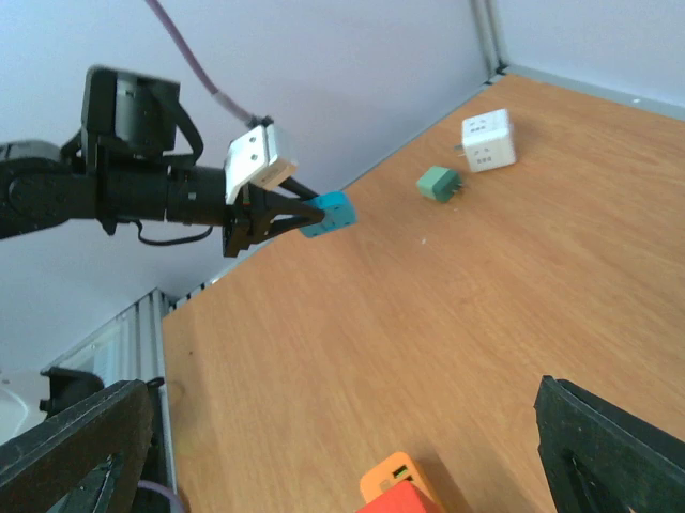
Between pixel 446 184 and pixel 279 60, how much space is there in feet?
1.004

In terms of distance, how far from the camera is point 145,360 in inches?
24.63

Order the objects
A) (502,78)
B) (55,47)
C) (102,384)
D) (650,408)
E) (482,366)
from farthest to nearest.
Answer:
1. (502,78)
2. (55,47)
3. (102,384)
4. (482,366)
5. (650,408)

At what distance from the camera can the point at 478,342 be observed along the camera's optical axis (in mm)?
411

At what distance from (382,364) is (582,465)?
37.3cm

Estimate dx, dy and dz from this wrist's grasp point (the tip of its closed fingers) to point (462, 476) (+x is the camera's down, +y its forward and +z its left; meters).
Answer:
(0.149, 0.247, -0.100)

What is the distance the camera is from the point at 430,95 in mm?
741

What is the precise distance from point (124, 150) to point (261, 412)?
0.308 m

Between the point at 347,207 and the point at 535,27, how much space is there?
1.455 ft

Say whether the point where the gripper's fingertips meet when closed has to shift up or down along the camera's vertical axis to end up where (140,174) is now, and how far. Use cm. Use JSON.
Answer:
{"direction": "up", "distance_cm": 10.1}

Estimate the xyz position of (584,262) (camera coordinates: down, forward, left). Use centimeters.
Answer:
(0.9, 41.4, -24.3)

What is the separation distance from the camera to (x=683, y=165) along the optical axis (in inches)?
17.08

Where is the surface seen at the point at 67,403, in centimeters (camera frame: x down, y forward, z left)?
(14.7, 40.8, 26.6)

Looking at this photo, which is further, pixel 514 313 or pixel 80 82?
pixel 80 82

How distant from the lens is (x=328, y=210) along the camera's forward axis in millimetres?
444

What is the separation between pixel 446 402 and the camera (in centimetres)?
38.7

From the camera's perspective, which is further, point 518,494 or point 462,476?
point 462,476

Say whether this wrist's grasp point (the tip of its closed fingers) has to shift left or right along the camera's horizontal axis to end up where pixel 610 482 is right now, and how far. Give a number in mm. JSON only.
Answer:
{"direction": "right", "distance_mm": 45}

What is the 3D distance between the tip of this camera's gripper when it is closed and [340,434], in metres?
0.350

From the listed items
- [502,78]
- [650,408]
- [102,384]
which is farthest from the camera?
[502,78]

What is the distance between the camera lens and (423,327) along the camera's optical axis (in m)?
0.450

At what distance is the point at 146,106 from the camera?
33.3 cm

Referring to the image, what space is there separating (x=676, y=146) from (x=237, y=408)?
572mm

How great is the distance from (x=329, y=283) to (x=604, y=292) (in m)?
0.311

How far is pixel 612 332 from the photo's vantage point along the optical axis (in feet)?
1.182

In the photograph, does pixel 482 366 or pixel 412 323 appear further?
pixel 412 323

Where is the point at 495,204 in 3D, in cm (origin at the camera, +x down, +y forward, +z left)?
(-6.0, 51.8, -19.2)
